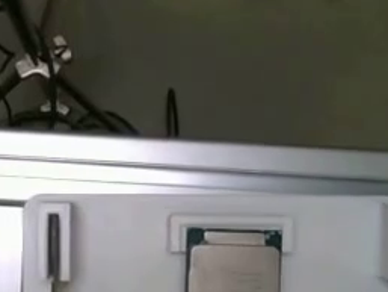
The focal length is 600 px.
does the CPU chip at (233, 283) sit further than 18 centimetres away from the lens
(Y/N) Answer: Y
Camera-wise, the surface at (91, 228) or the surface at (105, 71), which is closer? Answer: surface at (91, 228)
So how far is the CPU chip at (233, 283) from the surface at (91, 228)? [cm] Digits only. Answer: 7.2
